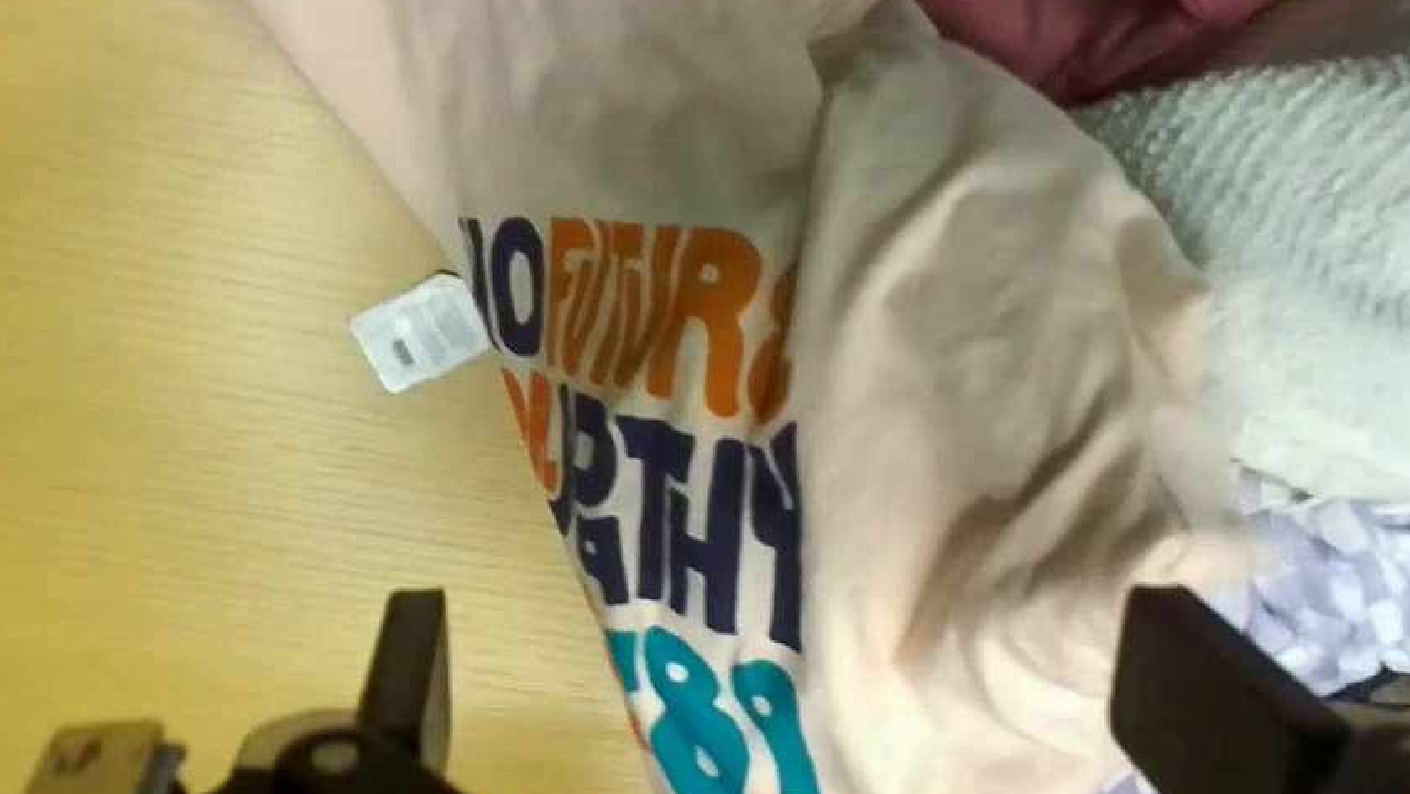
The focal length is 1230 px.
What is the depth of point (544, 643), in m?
0.504
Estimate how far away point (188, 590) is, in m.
0.485
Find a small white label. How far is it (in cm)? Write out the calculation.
Position in the image: (420, 331)
Edges: (402, 294), (443, 375)
Size in pixels = sqrt((443 - 402)^2 + (375 - 294)^2) = 91 px
True size ≈ 3.2 cm
Distance from the camera = focal length * true size / size in pixels = 1230 * 3.2 / 91 = 43.3 cm
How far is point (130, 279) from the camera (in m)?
0.428
